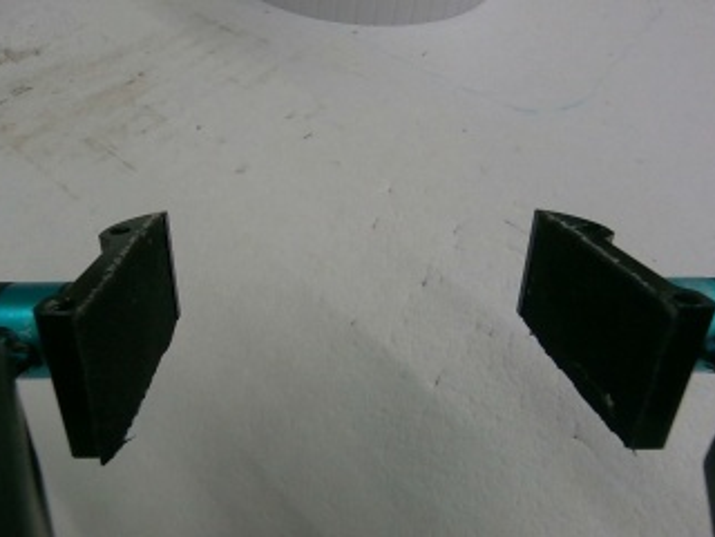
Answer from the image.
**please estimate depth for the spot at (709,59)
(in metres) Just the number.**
0.264

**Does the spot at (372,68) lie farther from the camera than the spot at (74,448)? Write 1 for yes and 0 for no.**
1

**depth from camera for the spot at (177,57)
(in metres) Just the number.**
0.220

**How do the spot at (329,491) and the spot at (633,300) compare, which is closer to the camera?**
spot at (633,300)

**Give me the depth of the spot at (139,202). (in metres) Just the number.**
0.163

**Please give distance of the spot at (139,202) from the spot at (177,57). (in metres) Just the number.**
0.095

